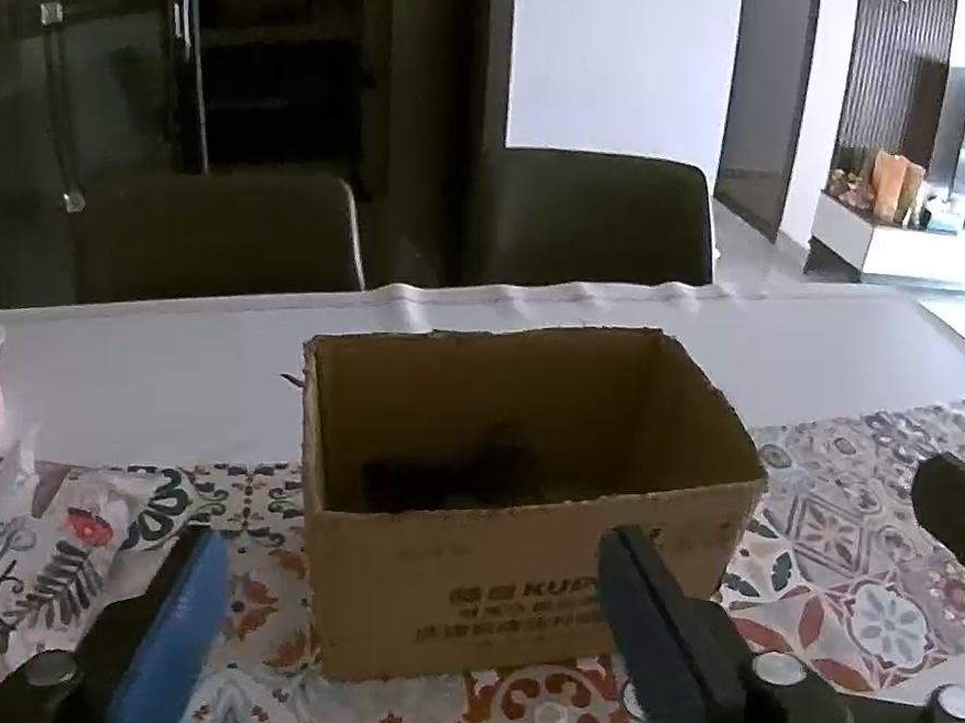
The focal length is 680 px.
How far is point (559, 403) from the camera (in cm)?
45.0
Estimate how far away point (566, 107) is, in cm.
150.6
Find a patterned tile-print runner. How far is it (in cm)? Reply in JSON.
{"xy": [839, 580], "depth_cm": 42.4}
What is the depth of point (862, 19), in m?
2.08
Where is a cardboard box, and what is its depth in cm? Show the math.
Location: (606, 427)
Edge pixels: (529, 332), (541, 662)
Span in pixels = √((541 − 529)² + (662 − 332)²) = 330 px
Physical span ≈ 20.4 cm
Distance from the camera = focal length × physical span / span in pixels = 680 × 20.4 / 330 = 42.0 cm
